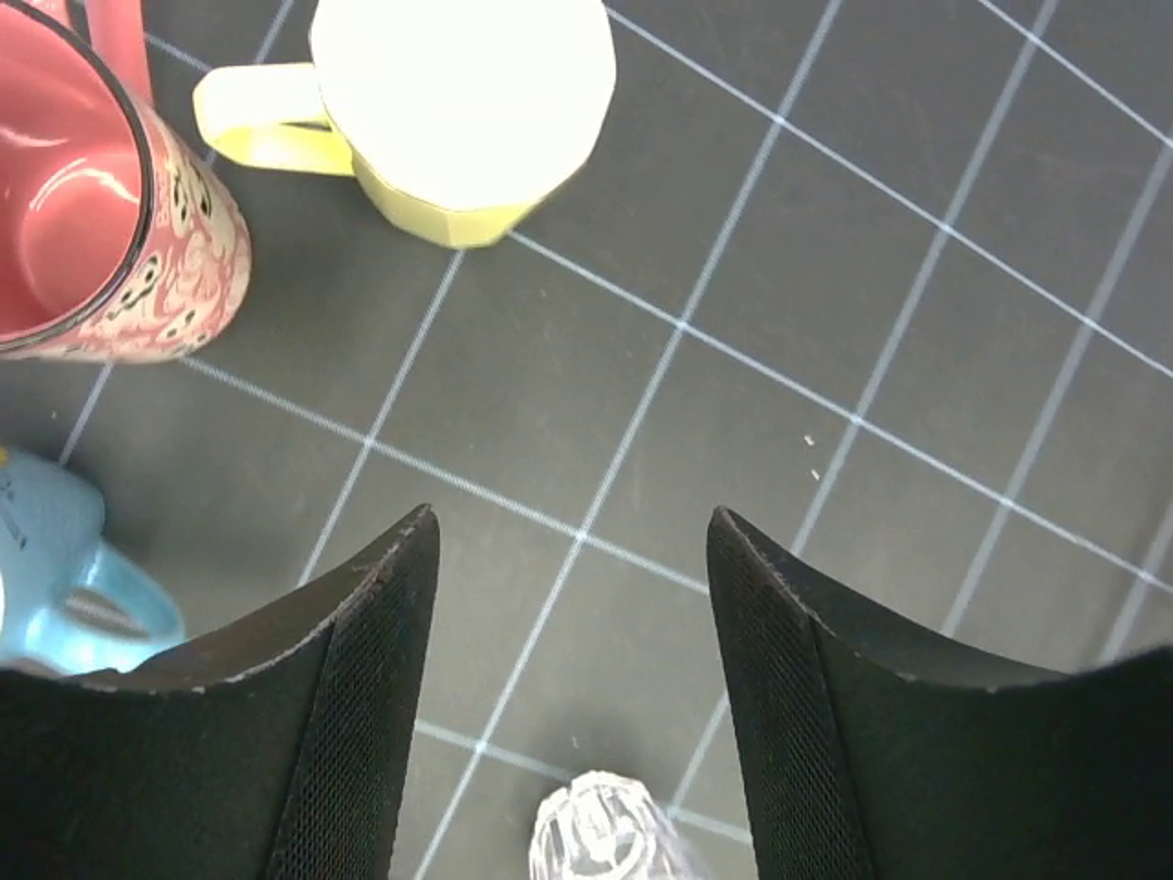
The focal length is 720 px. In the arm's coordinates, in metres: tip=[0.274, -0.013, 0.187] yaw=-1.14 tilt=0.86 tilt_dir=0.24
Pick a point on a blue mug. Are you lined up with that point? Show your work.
Blue mug: at (55, 554)
Spot straight below the gripper: (488, 470)
Gap right in the image ≈ -0.139 m
Gap up in the image ≈ -0.018 m
Image right, in the arm's axes = (cos(yaw), sin(yaw)) = (cos(-1.14), sin(-1.14)) = (0.418, -0.909)
Image up, in the arm's axes = (-sin(yaw), cos(yaw)) = (0.909, 0.418)
Move = gap right * image right + gap up * image up = -0.139 * (0.418, -0.909) + (-0.018) * (0.909, 0.418) = (-0.074, 0.119) m
Target = tip + move = (0.274, -0.013) + (-0.074, 0.119) = (0.200, 0.106) m
Distance to move = sqrt((-0.074)^2 + 0.119^2) = 0.140 m
Lined up (within 0.02 m)? 0.140 >= 0.02, so no
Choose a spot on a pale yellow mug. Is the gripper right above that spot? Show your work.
Pale yellow mug: at (462, 109)
Spot straight below the gripper: (488, 470)
Gap right in the image ≈ -0.019 m
Gap up in the image ≈ 0.108 m
Image right, in the arm's axes = (cos(yaw), sin(yaw)) = (cos(-1.14), sin(-1.14)) = (0.418, -0.909)
Image up, in the arm's axes = (-sin(yaw), cos(yaw)) = (0.909, 0.418)
Move = gap right * image right + gap up * image up = -0.019 * (0.418, -0.909) + 0.108 * (0.909, 0.418) = (0.090, 0.062) m
Target = tip + move = (0.274, -0.013) + (0.090, 0.062) = (0.364, 0.049) m
Distance to move = sqrt(0.090^2 + 0.062^2) = 0.109 m
Lined up (within 0.02 m)? 0.109 >= 0.02, so no
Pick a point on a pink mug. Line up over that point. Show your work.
Pink mug: at (143, 261)
Spot straight below the gripper: (488, 470)
Gap right in the image ≈ -0.099 m
Gap up in the image ≈ 0.064 m
Image right, in the arm's axes = (cos(yaw), sin(yaw)) = (cos(-1.14), sin(-1.14)) = (0.418, -0.909)
Image up, in the arm's axes = (-sin(yaw), cos(yaw)) = (0.909, 0.418)
Move = gap right * image right + gap up * image up = -0.099 * (0.418, -0.909) + 0.064 * (0.909, 0.418) = (0.017, 0.117) m
Target = tip + move = (0.274, -0.013) + (0.017, 0.117) = (0.291, 0.104) m
Distance to move = sqrt(0.017^2 + 0.117^2) = 0.118 m
Lined up to begin with (within 0.02 m)? 0.118 >= 0.02, so no
